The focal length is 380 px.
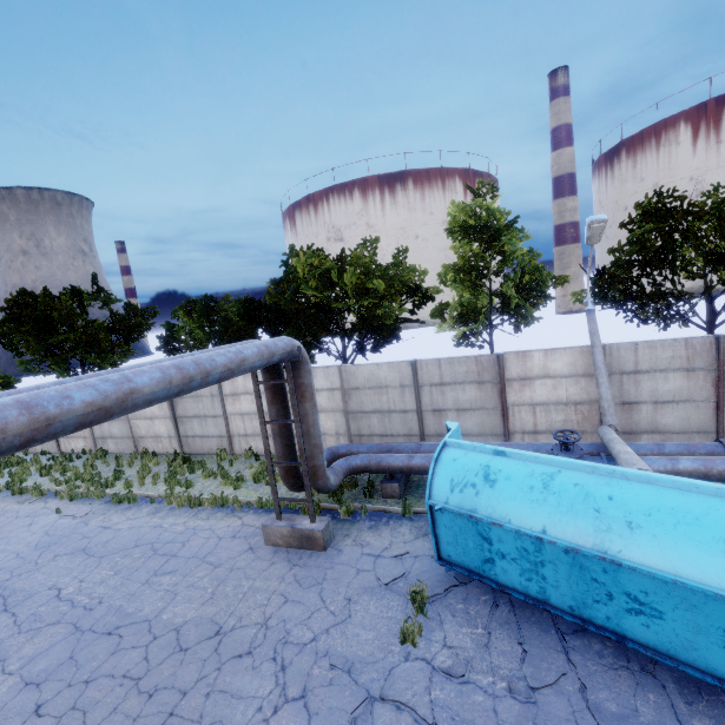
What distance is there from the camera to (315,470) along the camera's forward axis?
989 cm

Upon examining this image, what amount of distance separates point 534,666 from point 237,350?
7.16 m

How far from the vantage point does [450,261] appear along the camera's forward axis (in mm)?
77044

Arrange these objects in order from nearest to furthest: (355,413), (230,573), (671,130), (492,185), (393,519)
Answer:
(230,573) < (393,519) < (355,413) < (492,185) < (671,130)

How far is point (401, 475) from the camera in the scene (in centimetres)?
1177

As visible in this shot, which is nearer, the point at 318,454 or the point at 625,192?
the point at 318,454

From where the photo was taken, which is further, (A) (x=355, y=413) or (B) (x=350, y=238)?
(B) (x=350, y=238)

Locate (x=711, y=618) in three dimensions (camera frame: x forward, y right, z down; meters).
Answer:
(4.64, 4.25, 3.11)

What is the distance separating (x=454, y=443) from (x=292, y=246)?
12609 mm

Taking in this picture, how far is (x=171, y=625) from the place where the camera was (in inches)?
300

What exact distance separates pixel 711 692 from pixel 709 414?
8.50 m

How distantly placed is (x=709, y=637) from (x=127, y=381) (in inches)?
316

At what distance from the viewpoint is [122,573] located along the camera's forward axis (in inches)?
374

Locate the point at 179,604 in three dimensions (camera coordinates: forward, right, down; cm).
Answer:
(819, -398, 525)

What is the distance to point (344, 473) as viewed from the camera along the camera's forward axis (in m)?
11.3

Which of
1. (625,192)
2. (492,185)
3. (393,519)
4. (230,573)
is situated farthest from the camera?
(625,192)

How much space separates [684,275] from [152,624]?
2215 cm

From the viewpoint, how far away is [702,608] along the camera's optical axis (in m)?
4.67

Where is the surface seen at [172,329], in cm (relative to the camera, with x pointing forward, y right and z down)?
(2562, -1296, -227)

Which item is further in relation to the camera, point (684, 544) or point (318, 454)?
point (318, 454)

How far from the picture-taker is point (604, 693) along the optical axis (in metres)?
5.34

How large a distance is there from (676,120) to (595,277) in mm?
73190

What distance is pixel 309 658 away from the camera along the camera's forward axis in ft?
21.4
